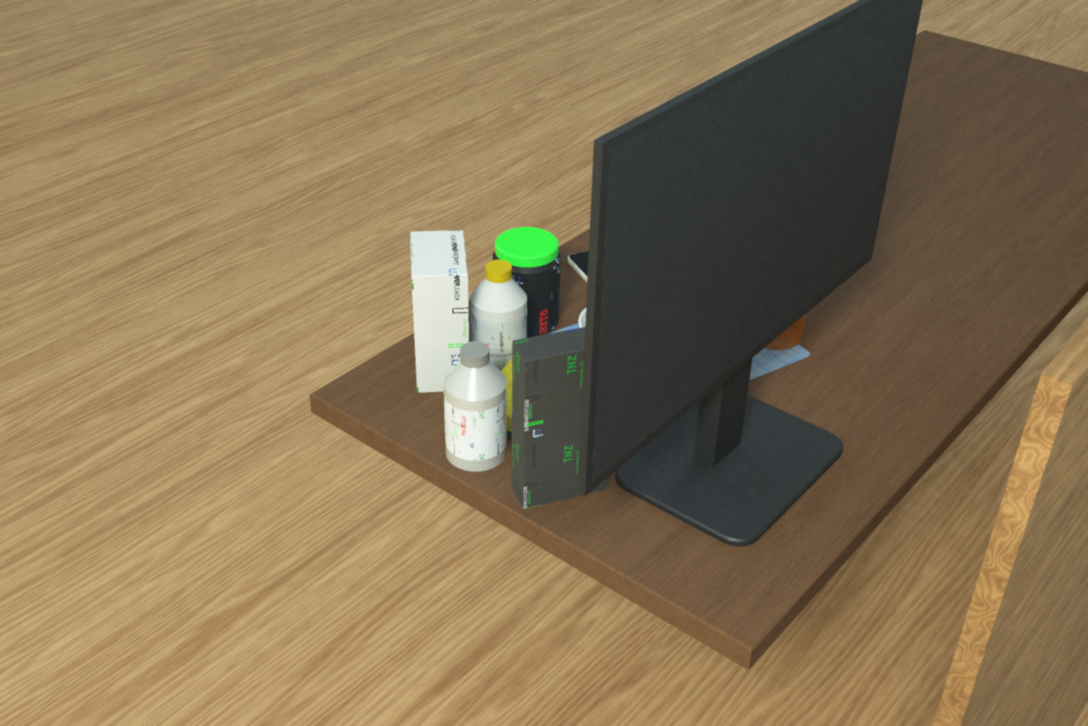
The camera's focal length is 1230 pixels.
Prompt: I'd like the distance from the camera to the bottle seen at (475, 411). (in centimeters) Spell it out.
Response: one hundred twenty-six centimetres

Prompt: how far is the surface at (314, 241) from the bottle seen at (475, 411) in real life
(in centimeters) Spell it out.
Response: two hundred one centimetres

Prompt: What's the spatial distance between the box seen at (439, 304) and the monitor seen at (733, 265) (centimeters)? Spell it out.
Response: thirty-seven centimetres

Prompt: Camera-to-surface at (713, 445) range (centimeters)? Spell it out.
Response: one hundred twenty-eight centimetres

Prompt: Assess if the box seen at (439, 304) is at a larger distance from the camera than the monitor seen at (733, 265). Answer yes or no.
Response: yes

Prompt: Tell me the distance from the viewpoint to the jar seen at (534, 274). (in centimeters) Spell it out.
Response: one hundred forty-five centimetres

